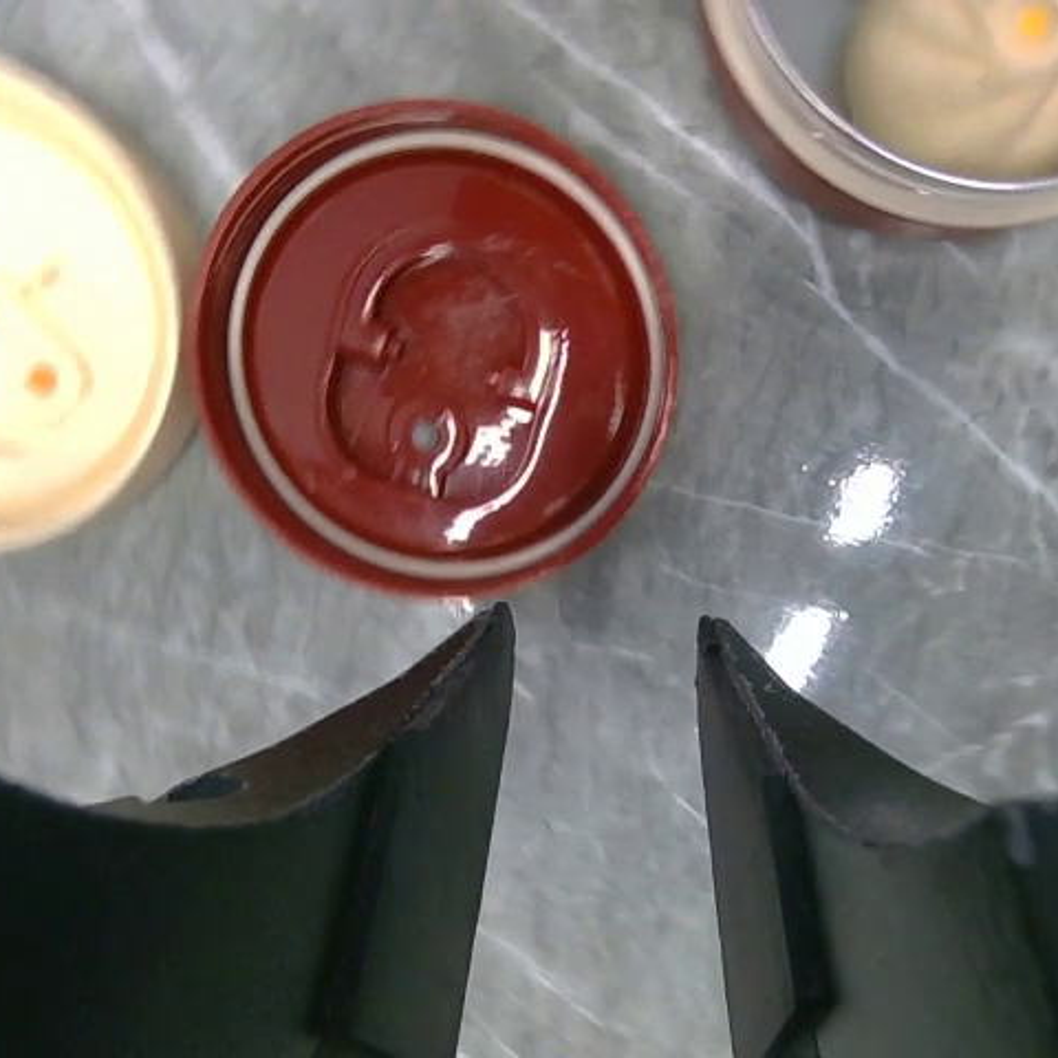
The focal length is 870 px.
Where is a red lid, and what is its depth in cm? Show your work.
Pixel: (433, 318)
Edge pixels: (433, 102), (433, 594)
Apparent size = 594 - 102 = 492 px
Physical size: about 11.7 cm
Depth = focal length * physical size / apparent size = 870 * 11.7 / 492 = 20.7 cm
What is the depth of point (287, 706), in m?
0.240
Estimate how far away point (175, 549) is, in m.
0.233
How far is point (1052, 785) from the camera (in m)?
0.241
